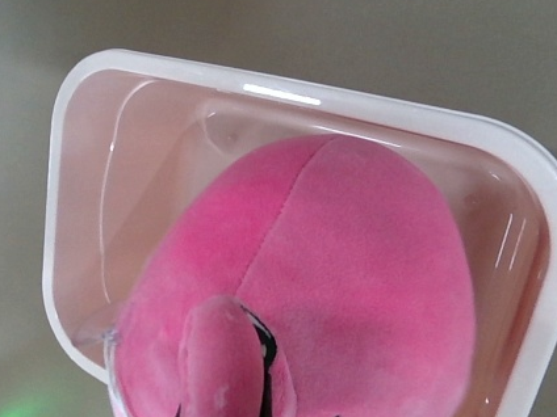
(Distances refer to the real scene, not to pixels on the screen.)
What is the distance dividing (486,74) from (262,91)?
17.2 centimetres

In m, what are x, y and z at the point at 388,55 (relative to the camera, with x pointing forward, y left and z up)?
(0.379, -0.081, 0.113)

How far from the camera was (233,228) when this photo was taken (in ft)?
0.619

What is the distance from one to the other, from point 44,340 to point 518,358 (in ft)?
1.894

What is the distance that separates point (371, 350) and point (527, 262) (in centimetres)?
22.8

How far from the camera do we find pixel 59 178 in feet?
1.189

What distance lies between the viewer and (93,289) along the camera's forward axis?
412mm

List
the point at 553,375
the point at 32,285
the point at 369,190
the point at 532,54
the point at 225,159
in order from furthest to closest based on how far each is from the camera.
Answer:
1. the point at 32,285
2. the point at 225,159
3. the point at 553,375
4. the point at 532,54
5. the point at 369,190

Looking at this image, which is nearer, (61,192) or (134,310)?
(134,310)

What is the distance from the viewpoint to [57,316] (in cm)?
38.3

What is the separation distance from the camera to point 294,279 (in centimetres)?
17.5

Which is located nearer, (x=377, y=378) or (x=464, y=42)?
(x=377, y=378)

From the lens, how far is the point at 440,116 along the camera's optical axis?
0.238m

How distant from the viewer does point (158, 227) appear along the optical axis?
46.4 centimetres

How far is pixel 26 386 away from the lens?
66.4 centimetres

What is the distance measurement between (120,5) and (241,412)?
0.470 m

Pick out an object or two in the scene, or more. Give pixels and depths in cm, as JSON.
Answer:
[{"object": "box", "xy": [75, 199], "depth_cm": 38.0}, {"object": "toy", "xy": [352, 279], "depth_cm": 18.1}]

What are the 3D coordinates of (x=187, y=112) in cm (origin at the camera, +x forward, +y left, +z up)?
(44.2, 8.0, 8.4)
